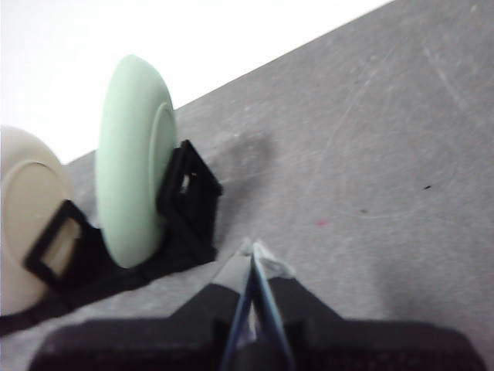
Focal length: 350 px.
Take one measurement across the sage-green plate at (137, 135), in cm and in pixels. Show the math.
Actual size ~ 16.5 cm
Edge pixels: (120, 265), (147, 63)
Apparent size = sqrt((147 - 120)**2 + (265 - 63)**2) = 204 px
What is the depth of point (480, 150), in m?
0.283
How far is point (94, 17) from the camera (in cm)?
69.0
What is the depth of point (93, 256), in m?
0.429
